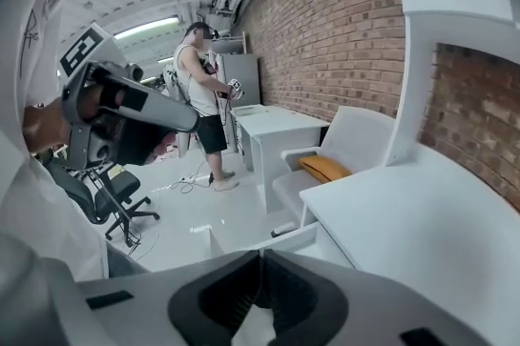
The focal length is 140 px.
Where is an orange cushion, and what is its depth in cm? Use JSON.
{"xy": [324, 169], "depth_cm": 81.5}
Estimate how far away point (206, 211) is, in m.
1.37
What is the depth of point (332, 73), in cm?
81.7
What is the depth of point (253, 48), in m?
1.91
